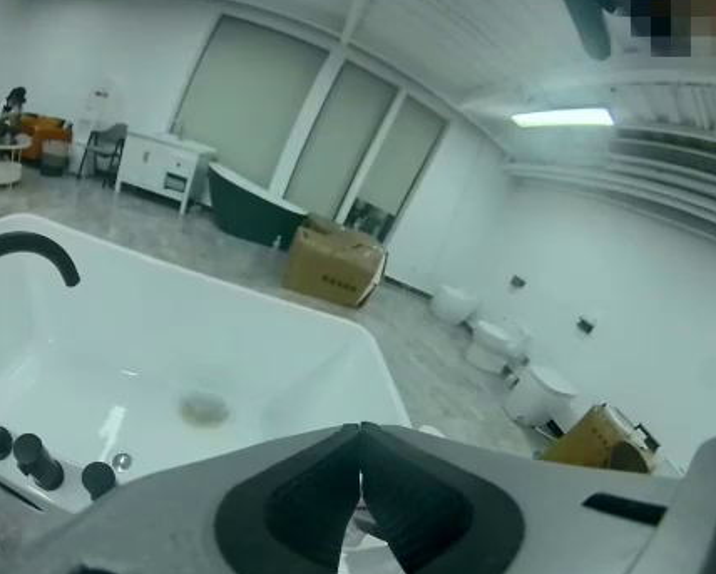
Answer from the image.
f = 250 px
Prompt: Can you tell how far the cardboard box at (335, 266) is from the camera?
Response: 2.26m

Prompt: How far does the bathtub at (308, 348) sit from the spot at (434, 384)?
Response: 1.46m

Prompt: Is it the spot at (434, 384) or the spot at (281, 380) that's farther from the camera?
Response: the spot at (434, 384)

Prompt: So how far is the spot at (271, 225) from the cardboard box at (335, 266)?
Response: 1.12m

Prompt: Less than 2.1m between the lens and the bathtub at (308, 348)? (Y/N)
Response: Y

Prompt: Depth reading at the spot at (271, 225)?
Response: 2.82m

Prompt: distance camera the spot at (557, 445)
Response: 1.46m

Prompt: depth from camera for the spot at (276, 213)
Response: 2.76m

